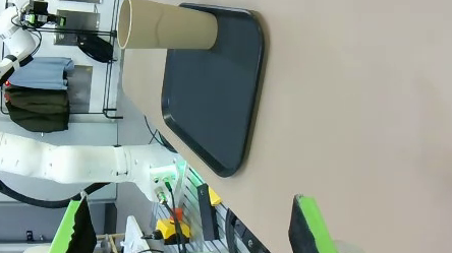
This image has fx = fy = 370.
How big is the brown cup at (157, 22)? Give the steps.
Actual size ≈ 16.7 cm
Opposite edges: (118, 22), (216, 22)
Apparent size = 216 − 118 = 98 px
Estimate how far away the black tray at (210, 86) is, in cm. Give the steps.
Actual size ≈ 26.3 cm
Opposite edges: (200, 156), (222, 7)
Apparent size = √((222 − 200)² + (156 − 7)²) = 151 px
Depth = focal length × actual size ÷ apparent size = 370 × 26.3 ÷ 151 = 64.4 cm
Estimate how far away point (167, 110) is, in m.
0.811
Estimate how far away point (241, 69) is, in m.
0.550
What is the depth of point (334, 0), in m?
0.381
